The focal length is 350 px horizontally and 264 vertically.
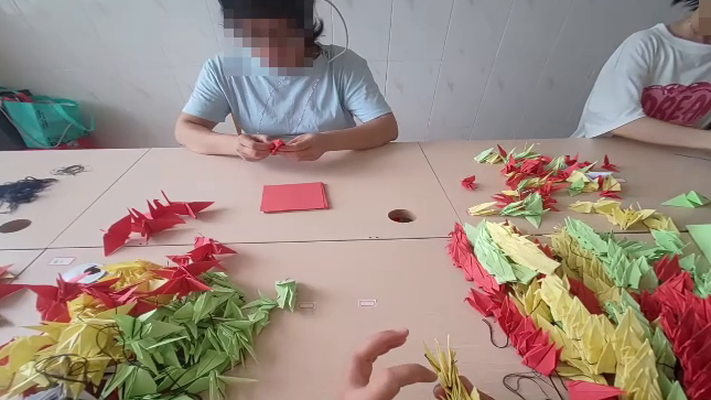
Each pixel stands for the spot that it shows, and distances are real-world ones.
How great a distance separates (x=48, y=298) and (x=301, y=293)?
32.9cm

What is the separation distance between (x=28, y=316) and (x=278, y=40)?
2.643 feet

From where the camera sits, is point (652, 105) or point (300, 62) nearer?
point (300, 62)

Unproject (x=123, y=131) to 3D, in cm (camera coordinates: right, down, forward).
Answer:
(-118.7, -43.8, 189.4)

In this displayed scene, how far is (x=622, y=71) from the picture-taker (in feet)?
3.375

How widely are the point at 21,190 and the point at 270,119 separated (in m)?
0.605

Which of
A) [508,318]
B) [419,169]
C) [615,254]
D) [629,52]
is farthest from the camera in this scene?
[629,52]

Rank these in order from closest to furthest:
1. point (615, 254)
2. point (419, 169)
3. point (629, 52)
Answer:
point (615, 254), point (419, 169), point (629, 52)

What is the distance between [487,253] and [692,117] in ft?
3.452

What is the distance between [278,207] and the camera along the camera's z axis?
26.91 inches

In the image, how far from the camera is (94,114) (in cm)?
186.2

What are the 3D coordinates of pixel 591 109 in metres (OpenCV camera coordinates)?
(0.621, -0.298, 1.038)

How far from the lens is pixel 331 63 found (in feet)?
3.211

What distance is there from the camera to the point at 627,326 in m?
0.349

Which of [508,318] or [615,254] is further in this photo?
[615,254]

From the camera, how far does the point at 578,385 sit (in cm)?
32.2

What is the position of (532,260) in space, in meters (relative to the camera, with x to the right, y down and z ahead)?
(0.226, 0.105, 0.440)

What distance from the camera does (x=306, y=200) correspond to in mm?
703

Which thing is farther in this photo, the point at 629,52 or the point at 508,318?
the point at 629,52

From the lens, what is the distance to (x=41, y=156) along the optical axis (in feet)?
3.179

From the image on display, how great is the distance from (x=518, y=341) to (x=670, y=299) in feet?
0.706

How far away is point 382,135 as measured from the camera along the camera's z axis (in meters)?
0.972

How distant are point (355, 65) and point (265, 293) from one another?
31.70 inches
